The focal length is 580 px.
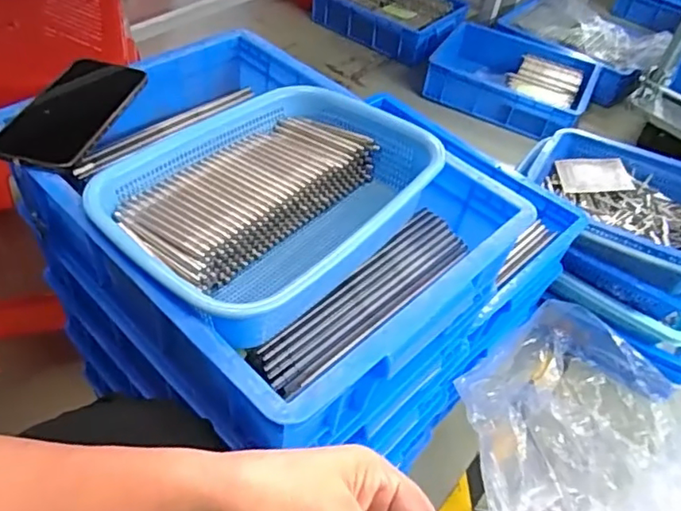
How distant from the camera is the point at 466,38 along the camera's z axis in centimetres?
167.5

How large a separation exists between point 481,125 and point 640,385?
32.00 inches

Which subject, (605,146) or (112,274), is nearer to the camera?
(112,274)

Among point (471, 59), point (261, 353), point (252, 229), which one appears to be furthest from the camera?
point (471, 59)

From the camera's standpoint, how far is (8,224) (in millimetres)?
1021

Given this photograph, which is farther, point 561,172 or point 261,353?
point 561,172

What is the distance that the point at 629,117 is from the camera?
1581 millimetres

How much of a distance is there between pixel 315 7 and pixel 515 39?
0.582 metres

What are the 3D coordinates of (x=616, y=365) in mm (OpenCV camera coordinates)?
(449, 179, 965)

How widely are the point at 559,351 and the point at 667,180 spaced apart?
0.336 metres

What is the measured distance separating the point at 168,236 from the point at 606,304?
742 millimetres

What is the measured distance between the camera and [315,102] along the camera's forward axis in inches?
23.36

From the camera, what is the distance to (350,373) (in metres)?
0.382

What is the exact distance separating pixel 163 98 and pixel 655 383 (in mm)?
854

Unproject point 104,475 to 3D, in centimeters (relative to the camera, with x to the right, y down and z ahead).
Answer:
(-12.0, 11.2, 29.1)

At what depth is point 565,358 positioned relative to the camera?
0.995 metres

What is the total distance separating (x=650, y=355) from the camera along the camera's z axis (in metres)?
0.950

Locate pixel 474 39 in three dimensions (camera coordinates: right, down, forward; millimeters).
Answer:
(384, -621, 1684)

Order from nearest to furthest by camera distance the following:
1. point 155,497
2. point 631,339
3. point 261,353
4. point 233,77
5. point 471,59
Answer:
point 155,497 → point 261,353 → point 233,77 → point 631,339 → point 471,59

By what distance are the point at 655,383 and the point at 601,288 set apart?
7.14 inches

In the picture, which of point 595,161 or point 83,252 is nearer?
point 83,252

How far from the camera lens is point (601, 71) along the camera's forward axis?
1.571m

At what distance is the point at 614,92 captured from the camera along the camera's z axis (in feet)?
5.246
